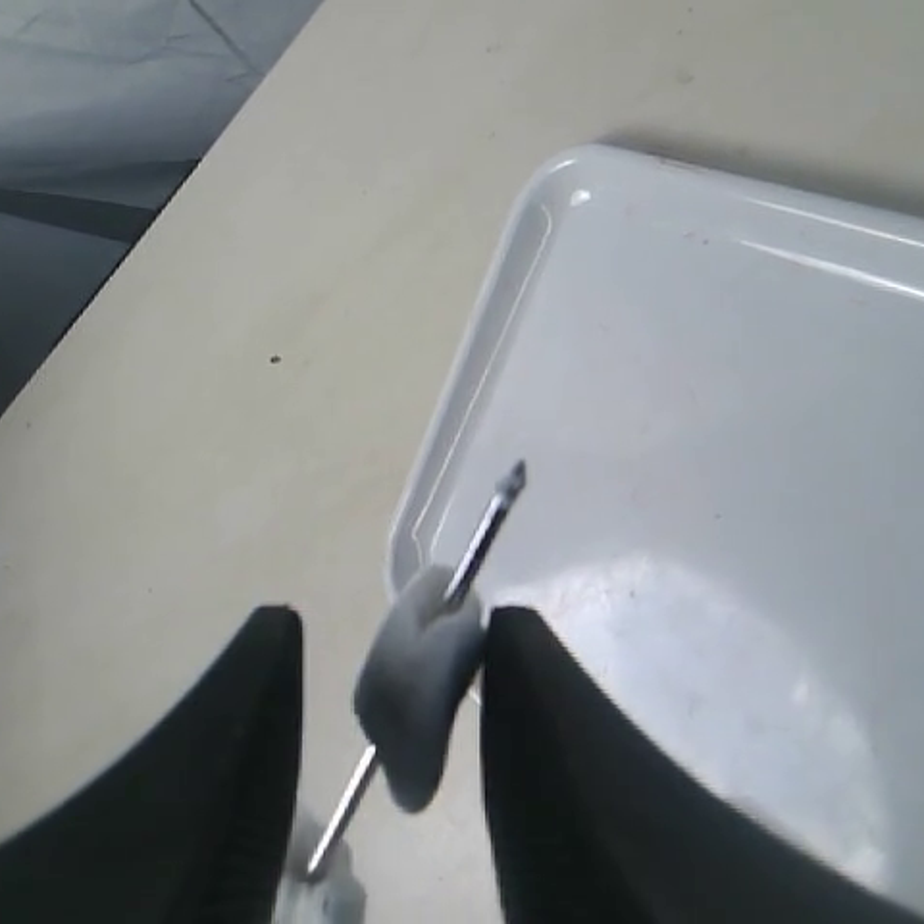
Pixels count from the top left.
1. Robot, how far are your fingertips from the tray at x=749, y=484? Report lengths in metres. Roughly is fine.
0.18
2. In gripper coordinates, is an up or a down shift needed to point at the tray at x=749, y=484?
down
